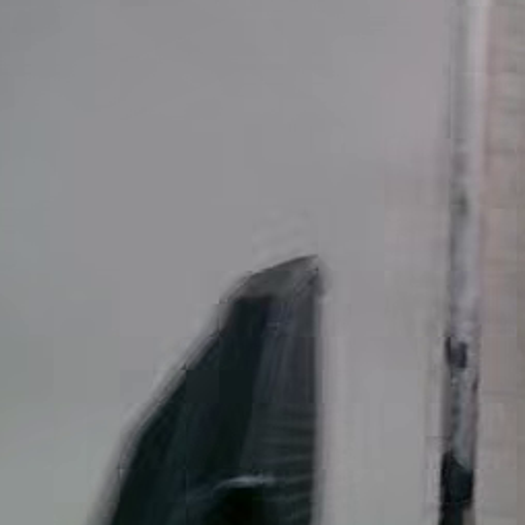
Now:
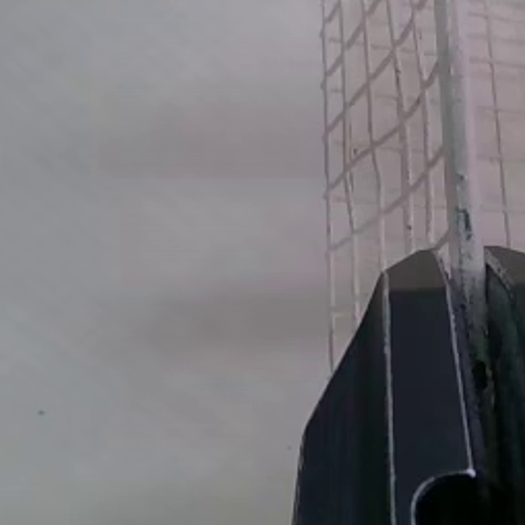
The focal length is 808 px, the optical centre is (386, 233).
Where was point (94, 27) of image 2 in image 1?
[437, 71]
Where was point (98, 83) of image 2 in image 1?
[439, 121]
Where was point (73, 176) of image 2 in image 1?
[414, 203]
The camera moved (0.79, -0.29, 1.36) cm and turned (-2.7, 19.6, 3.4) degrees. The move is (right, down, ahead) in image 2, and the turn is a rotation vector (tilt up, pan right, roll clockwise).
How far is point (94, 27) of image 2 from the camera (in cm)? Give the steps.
Match in image 1: (437, 71)
Lens distortion: small
With the camera's turn undone = (437, 71) rotated by (2.7, -19.6, -3.4) degrees = (142, 29)
Shift in x = 142 - 94 = 48 px
Pixels from centre = 142 - 386 = -244 px
Depth = (focal length * move right - pixels from centre * move ahead) / shift = (808 * 0.79 - (-244) * 1.36) / 48 = (638.32 - (-331.84)) / 48 = 970.16 / 48 = 20.2 cm
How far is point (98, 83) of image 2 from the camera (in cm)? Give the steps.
Match in image 1: (439, 121)
Lens distortion: small
With the camera's turn undone = (439, 121) rotated by (2.7, -19.6, -3.4) degrees = (148, 82)
Shift in x = 148 - 98 = 50 px
Pixels from centre = 148 - 386 = -238 px
Depth = (focal length * move right - pixels from centre * move ahead) / shift = (808 * 0.79 - (-238) * 1.36) / 50 = (638.32 - (-323.68)) / 50 = 962 / 50 = 19.2 cm
